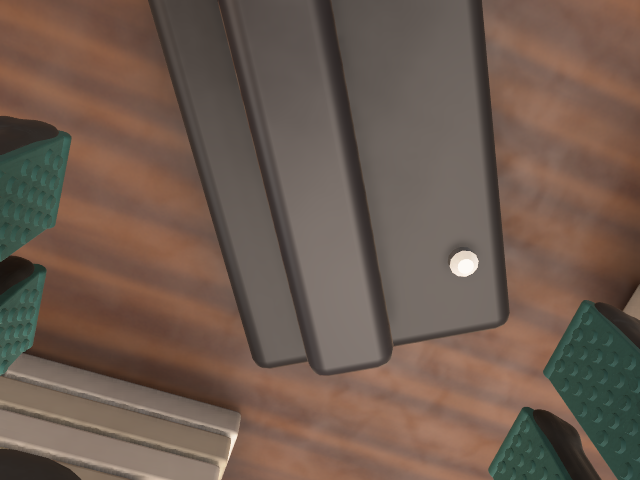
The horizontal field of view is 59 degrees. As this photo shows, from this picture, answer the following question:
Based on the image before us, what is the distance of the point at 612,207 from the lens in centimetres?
39.6

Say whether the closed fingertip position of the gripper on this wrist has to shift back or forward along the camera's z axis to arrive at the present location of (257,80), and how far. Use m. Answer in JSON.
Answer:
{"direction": "forward", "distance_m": 0.156}

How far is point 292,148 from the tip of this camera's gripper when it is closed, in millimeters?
182

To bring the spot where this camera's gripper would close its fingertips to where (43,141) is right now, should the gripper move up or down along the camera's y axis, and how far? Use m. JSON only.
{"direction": "up", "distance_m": 0.036}

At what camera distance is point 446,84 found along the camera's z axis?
1.049ft

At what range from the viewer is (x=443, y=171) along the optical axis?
339 millimetres

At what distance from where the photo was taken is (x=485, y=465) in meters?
0.481

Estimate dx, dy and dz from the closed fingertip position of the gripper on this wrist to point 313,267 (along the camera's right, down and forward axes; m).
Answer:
(0.000, -0.003, 0.195)

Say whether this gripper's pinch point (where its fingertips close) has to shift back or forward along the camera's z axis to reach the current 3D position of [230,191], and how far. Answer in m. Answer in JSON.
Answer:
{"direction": "forward", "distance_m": 0.214}

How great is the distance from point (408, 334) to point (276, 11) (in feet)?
0.715

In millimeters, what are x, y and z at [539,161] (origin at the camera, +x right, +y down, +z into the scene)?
(147, -53, 383)

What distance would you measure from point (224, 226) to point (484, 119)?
167 millimetres

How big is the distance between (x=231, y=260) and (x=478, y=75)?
183 mm

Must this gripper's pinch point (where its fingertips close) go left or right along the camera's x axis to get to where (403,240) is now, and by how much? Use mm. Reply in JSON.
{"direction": "right", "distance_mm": 55}

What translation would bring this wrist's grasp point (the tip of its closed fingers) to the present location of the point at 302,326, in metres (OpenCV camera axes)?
(-0.007, 0.034, 0.214)

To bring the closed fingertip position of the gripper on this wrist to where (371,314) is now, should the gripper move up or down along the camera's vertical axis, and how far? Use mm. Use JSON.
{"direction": "down", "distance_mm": 26}

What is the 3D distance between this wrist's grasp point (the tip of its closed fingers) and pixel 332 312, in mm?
207

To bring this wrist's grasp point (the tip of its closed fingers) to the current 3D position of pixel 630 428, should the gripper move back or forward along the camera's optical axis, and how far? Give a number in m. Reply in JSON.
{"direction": "back", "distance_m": 0.027}

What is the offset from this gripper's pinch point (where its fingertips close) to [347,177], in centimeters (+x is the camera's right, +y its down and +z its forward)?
(1.8, -5.1, 17.6)

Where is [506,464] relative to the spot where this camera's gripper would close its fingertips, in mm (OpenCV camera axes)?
(48, 35, 8)
